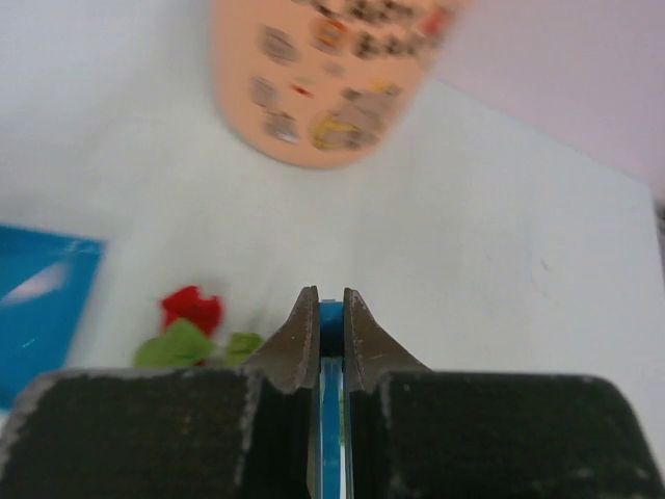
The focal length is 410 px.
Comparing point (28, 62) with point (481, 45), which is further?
point (481, 45)

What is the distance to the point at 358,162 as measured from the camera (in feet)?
1.49

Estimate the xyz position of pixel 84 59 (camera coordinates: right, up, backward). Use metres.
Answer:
(-0.265, 0.202, -0.421)

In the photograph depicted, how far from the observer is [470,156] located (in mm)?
513

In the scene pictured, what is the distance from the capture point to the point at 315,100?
335 millimetres

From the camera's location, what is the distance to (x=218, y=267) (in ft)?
1.15

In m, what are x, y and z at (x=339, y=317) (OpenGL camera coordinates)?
(0.001, -0.018, -0.114)

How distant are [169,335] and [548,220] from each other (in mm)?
443

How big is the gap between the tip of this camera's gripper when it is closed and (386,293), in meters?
0.24

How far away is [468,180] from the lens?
19.31 inches

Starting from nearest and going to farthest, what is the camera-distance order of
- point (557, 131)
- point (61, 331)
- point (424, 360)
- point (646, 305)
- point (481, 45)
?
1. point (61, 331)
2. point (424, 360)
3. point (646, 305)
4. point (481, 45)
5. point (557, 131)

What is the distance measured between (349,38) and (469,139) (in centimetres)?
29.2

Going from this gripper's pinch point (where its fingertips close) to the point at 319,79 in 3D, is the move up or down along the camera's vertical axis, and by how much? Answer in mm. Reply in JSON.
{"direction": "up", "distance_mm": 152}

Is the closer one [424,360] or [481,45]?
[424,360]

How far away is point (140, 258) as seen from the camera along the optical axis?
1.103 feet

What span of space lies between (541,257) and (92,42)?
552 millimetres

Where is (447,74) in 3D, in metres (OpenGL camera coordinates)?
(0.153, 0.248, -0.562)

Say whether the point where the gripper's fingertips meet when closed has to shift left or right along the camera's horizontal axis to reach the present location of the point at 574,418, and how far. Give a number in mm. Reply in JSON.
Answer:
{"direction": "right", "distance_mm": 20}

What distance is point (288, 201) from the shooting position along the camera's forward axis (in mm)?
404

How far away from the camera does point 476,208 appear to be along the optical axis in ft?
1.55

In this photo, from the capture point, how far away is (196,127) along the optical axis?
1.369 ft

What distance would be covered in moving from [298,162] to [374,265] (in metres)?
0.13

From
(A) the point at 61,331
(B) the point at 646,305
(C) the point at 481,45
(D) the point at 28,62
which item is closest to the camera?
(A) the point at 61,331

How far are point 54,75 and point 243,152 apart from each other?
0.659ft

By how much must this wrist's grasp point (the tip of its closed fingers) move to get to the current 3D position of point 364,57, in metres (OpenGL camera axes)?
(0.021, 0.162, -0.151)

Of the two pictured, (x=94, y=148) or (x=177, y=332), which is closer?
(x=177, y=332)

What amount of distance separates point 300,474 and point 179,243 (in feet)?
1.05
